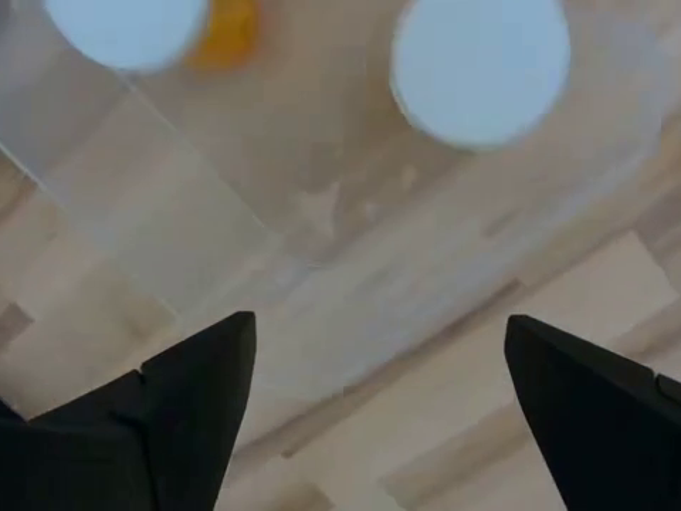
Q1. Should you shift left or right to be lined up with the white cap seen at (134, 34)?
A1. Going by the photo, left.

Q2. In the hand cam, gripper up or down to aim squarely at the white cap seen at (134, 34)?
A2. Head up to aim at the white cap seen at (134, 34).

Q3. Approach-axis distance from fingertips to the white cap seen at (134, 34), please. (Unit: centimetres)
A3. That'd be 3.3 cm.

